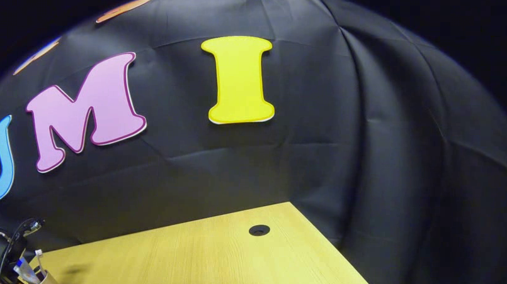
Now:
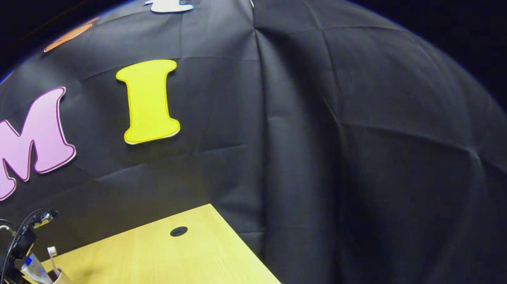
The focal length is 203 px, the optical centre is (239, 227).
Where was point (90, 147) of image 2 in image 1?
[164, 122]
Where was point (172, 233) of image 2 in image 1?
[251, 231]
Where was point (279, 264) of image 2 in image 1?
hidden
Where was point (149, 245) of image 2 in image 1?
[221, 240]
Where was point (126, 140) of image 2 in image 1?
[211, 118]
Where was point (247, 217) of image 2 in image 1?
[326, 221]
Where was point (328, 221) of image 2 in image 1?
[412, 238]
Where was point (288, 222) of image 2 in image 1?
[371, 232]
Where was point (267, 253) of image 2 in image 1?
hidden
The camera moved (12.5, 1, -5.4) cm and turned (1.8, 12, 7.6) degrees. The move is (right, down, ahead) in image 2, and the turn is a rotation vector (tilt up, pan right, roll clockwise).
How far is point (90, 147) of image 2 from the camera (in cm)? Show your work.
Match in image 1: (164, 122)
Lens distortion: too large to triangulate
Depth ~ 42.3 cm
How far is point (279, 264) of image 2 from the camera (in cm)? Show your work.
Match in image 1: hidden, so can't triangulate
Depth ~ 75.7 cm
